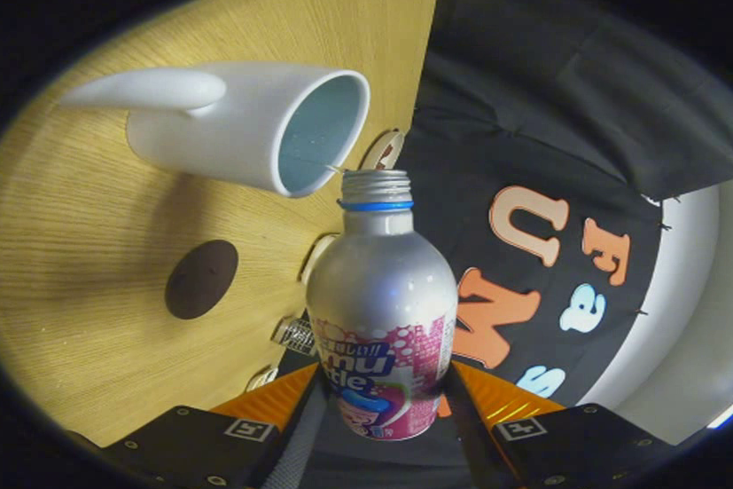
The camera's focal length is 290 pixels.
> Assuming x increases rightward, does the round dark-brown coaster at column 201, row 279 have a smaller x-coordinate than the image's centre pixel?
yes
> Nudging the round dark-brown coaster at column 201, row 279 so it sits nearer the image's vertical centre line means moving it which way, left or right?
right
